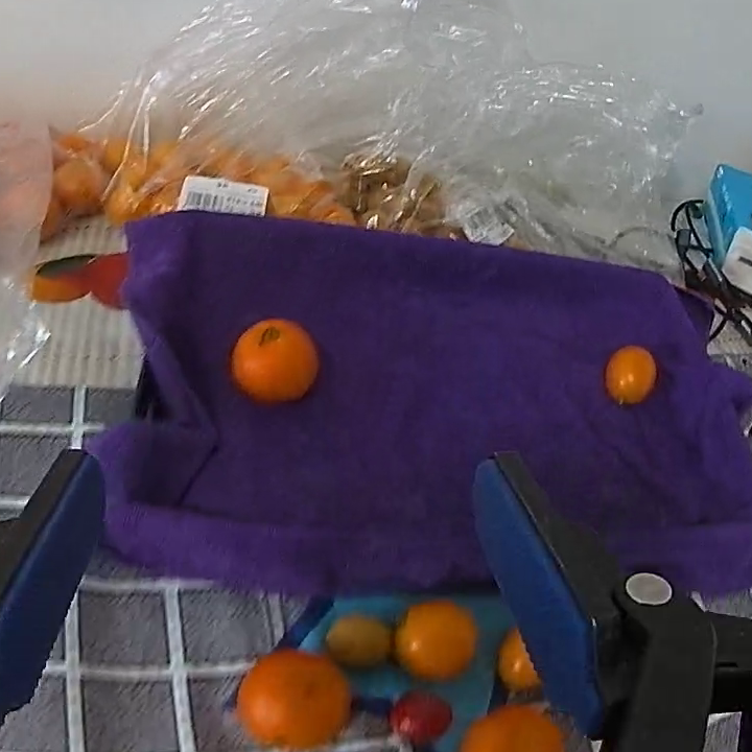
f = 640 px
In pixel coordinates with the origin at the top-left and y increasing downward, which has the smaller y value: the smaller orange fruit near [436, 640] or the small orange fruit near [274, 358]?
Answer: the small orange fruit
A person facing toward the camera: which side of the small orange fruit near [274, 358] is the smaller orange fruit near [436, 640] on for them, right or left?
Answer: left
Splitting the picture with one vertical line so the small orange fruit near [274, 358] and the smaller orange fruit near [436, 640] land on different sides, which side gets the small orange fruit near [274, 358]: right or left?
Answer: left
